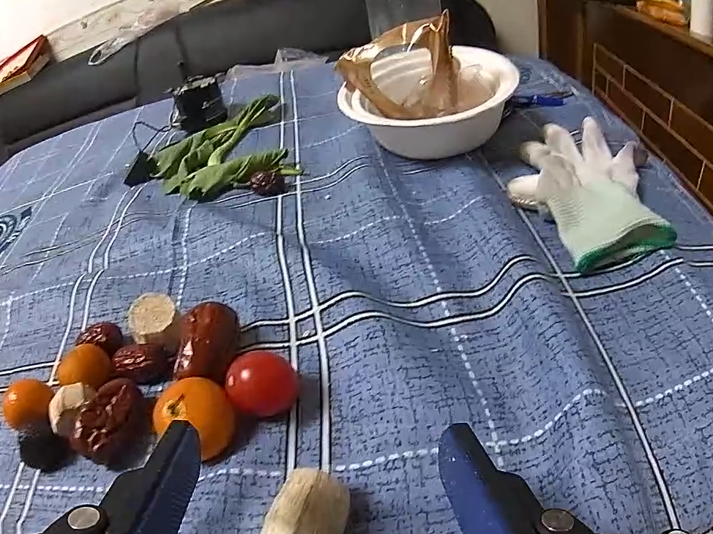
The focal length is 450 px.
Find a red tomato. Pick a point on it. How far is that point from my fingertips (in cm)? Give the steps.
Where the fingertips would meet: at (321, 434), depth ≈ 12.9 cm
Red tomato: at (260, 382), depth ≈ 17.9 cm
Ahead = object depth − fingertip depth = 17.9 − 12.9 = 5.0 cm
Right of the fingertips ≈ -2.4 cm
Down from the fingertips ≈ -0.8 cm
Total distance = √(ahead² + right² + down²) = √(5.0² + (-2.4)² + (-0.8)²) = 5.6 cm
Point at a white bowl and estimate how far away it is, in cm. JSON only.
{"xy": [435, 137], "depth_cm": 29.6}
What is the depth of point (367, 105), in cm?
33.8
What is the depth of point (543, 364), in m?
0.174
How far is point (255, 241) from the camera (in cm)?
27.3
